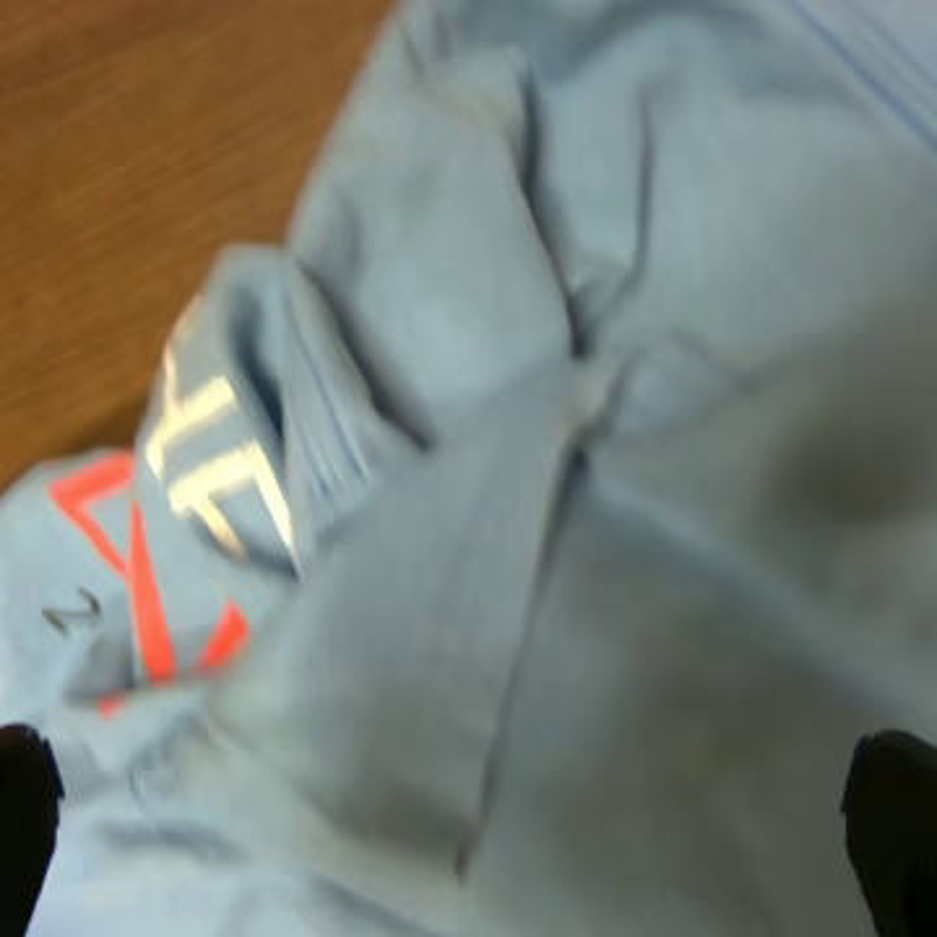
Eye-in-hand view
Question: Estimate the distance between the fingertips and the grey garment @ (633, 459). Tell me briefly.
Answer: Looks like 9.7 centimeters.

